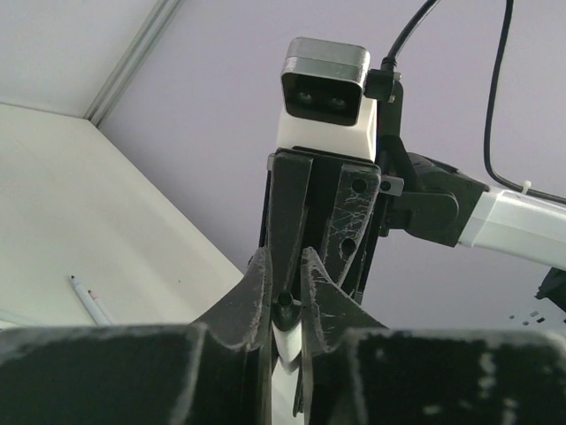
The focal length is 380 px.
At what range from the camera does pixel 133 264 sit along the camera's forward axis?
543 millimetres

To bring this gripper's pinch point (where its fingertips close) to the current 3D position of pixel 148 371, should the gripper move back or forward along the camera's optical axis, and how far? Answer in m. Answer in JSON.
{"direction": "back", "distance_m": 0.117}

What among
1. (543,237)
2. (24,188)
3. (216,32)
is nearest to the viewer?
(543,237)

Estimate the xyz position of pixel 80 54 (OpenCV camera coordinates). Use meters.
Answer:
(-0.382, -0.299, 0.724)

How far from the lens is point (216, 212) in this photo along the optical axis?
0.812m

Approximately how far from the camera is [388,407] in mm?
30

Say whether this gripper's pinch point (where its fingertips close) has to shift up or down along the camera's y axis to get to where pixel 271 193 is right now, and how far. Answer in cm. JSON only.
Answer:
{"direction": "up", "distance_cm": 2.9}

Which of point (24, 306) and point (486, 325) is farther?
point (486, 325)

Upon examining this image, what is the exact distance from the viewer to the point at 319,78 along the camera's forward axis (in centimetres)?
18.5

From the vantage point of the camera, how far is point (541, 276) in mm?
662

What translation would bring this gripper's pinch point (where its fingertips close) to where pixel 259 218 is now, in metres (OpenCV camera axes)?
(-0.051, -0.007, 0.639)

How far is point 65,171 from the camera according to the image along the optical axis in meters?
0.606

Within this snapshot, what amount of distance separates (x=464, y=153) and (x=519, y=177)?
0.339 feet

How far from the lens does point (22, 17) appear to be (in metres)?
0.595

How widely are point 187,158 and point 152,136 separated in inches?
3.70

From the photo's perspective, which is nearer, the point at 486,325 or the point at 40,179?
the point at 40,179

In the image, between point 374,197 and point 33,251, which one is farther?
point 33,251

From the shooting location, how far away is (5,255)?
410 millimetres

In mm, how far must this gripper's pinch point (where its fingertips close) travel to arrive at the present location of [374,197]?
72

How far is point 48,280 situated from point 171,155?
453 mm

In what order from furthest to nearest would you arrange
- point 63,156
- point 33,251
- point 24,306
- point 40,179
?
point 63,156 > point 40,179 > point 33,251 > point 24,306

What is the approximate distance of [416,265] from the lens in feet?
2.355

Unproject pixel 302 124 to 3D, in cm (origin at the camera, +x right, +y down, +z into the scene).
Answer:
(1.1, -5.0, 21.4)

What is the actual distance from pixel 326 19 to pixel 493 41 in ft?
0.991

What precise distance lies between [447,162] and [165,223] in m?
0.527

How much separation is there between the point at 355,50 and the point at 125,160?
0.693 m

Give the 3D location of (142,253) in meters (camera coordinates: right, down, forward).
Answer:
(-0.211, 0.062, 0.575)
